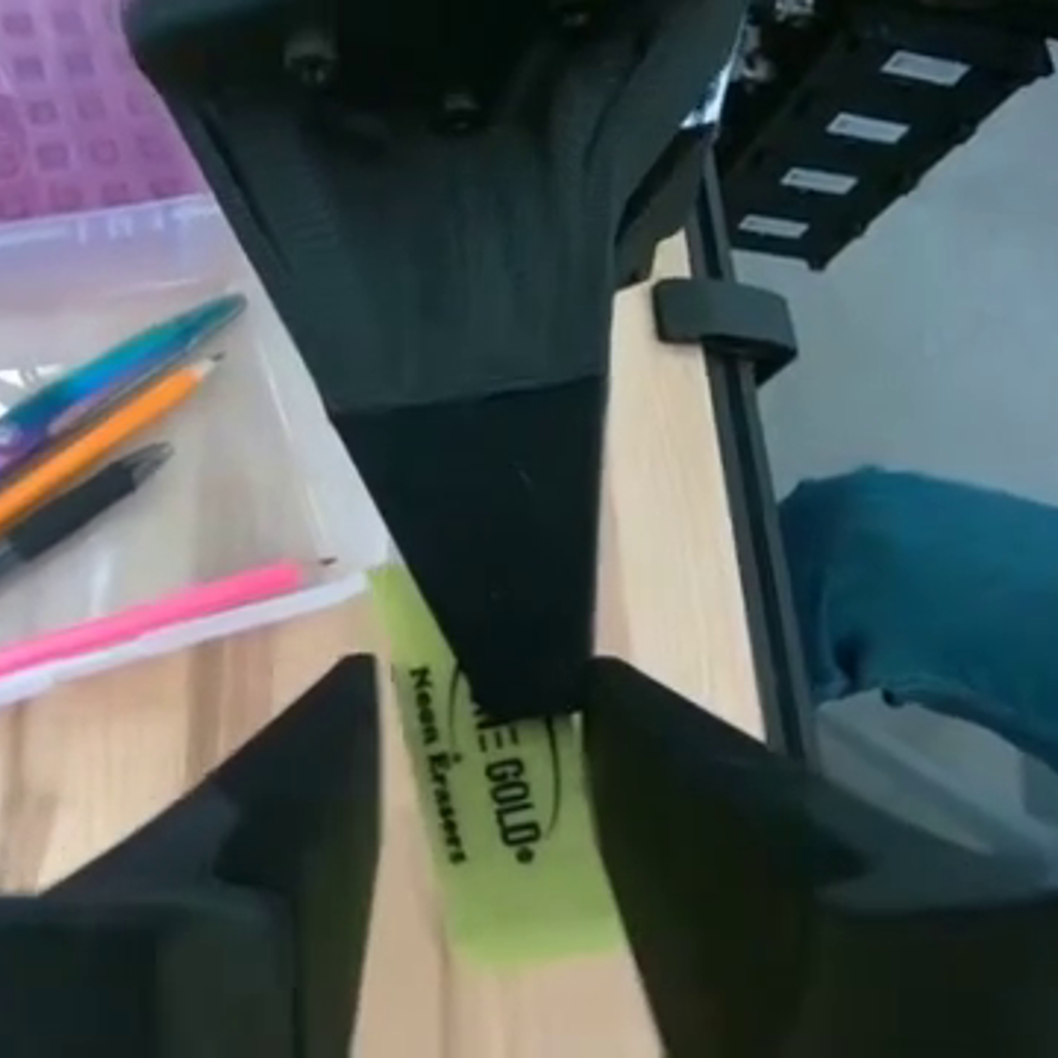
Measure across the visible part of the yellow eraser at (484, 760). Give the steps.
Physical span ≈ 1.9 cm
Edges: (415, 776), (581, 739)
Span in the image = √((581 − 415)² + (776 − 739)²) = 170 px
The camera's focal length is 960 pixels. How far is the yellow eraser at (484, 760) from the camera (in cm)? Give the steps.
Depth = focal length × physical span ÷ span in the image = 960 × 1.9 ÷ 170 = 10.7 cm
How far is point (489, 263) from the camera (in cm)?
9.1
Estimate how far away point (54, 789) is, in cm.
24.6
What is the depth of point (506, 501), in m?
0.09
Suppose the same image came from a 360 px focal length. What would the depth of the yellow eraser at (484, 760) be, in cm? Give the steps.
Depth = focal length × physical span ÷ span in the image = 360 × 1.9 ÷ 170 = 4.0 cm
